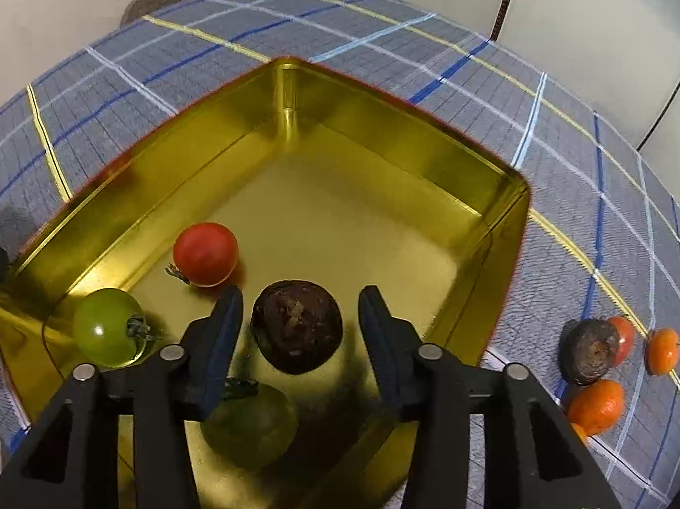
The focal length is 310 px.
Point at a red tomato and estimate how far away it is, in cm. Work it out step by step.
Pixel: (205, 250)
Edge pixels: (195, 285), (215, 223)
Apparent span = sqrt((215 - 195)^2 + (285 - 223)^2) = 65 px
True span: about 3.0 cm
Depth = focal length * true span / apparent span = 310 * 3.0 / 65 = 14.3 cm
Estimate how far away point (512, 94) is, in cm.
27.0
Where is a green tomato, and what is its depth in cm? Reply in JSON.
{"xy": [249, 431], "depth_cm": 8.7}
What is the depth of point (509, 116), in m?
0.244
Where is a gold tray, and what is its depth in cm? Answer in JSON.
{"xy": [339, 187], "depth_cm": 18.5}
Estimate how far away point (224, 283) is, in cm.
15.0
